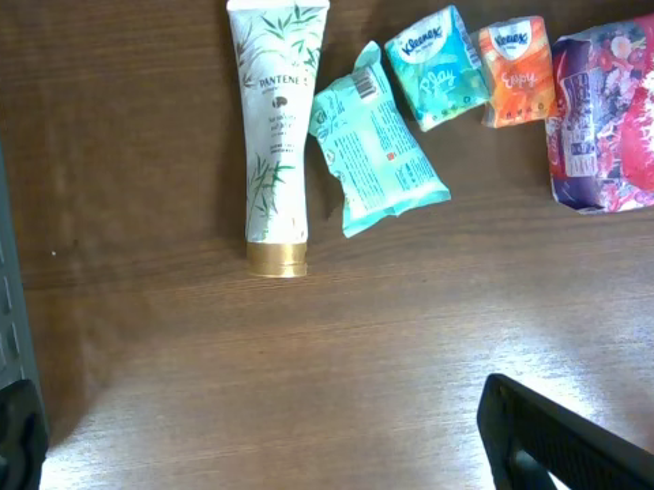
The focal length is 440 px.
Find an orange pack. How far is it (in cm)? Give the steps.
Pixel: (512, 41)
Endpoints: (486, 74), (551, 69)
Span in pixels = √((551 − 486)² + (74 − 69)²) = 65 px
Real span ≈ 4.8 cm
Distance from the camera = focal length × real span / span in pixels = 440 × 4.8 / 65 = 32.5 cm
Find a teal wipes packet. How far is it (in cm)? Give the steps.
Pixel: (379, 165)
Endpoints: (345, 77), (397, 215)
Span in pixels = √((397 − 345)² + (215 − 77)²) = 147 px
Real span ≈ 11.2 cm
Distance from the camera = focal length × real span / span in pixels = 440 × 11.2 / 147 = 33.5 cm
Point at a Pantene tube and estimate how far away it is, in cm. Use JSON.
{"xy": [277, 26], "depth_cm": 32.8}
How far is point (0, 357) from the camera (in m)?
0.319
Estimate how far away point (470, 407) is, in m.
0.401
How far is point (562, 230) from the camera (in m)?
0.376
